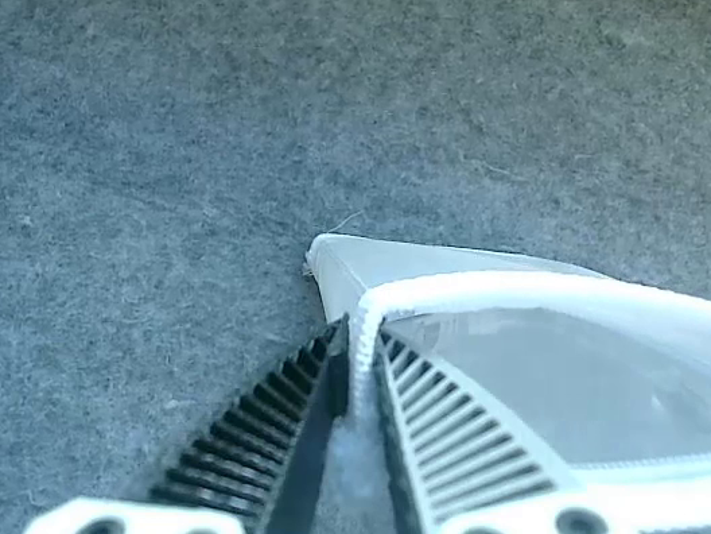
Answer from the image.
[request] Work out how far the spot at (327, 213) is from the camera's viewpoint. A rough figure will do.
[reply] 0.33 m.
[request] distance from the spot at (198, 11) to the spot at (377, 197)? A rough figure will do.
[reply] 0.15 m.
[request] If I'm looking through this camera, how far away is the spot at (259, 239)? A rough figure will do.
[reply] 0.32 m.
[request] How much distance lies between the spot at (279, 317) and the spot at (206, 92), point to point? A rough figure will do.
[reply] 0.13 m.
[request] Compute the depth of the spot at (377, 197) in camera coordinates. A rough figure will do.
[reply] 0.33 m.
[request] How much distance lies between the spot at (259, 239) and the spot at (327, 213), point to point? A rough figure will do.
[reply] 0.04 m.
